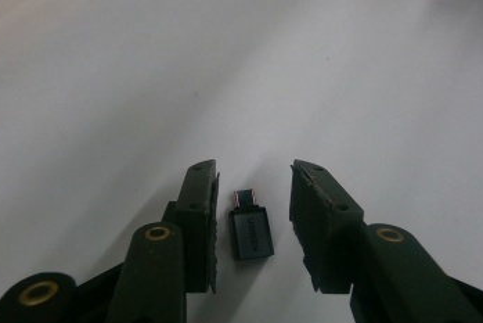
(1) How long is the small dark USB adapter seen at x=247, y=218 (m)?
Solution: 0.027 m.
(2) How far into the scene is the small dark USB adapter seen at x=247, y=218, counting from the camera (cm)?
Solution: 11.6 cm.
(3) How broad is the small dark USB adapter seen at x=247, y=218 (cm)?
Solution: 1.5 cm.
